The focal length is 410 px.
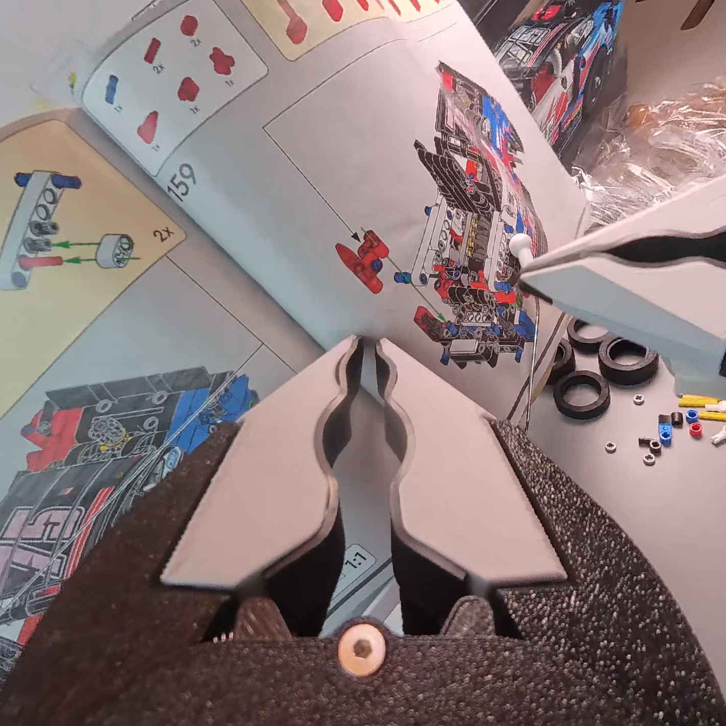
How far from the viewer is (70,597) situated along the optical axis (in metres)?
0.062

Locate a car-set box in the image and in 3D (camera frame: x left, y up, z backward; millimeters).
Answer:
[568,56], at (-192, 283, -391)

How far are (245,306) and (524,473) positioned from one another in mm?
104

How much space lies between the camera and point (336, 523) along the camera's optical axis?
7.2cm

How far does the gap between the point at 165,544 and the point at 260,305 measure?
93 mm

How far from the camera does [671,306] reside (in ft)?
0.341

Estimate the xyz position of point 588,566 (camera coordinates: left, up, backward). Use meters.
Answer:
(-0.036, -0.033, -0.063)

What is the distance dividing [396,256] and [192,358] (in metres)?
0.081

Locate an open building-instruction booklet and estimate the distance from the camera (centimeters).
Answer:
(65, 320), 12.7 centimeters

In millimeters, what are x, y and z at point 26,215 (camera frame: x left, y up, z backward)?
(94, 41, -122)

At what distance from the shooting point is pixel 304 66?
0.146 m

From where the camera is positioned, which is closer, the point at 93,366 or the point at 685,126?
the point at 93,366

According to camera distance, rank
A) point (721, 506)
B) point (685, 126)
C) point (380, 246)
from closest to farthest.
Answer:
point (380, 246) < point (721, 506) < point (685, 126)

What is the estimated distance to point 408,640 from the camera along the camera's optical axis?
0.050 meters

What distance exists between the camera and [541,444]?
1.123 feet

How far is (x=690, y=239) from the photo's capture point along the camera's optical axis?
0.111 m

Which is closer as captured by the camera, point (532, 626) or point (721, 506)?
point (532, 626)

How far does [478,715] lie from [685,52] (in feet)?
2.376

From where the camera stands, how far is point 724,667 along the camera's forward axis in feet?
0.702
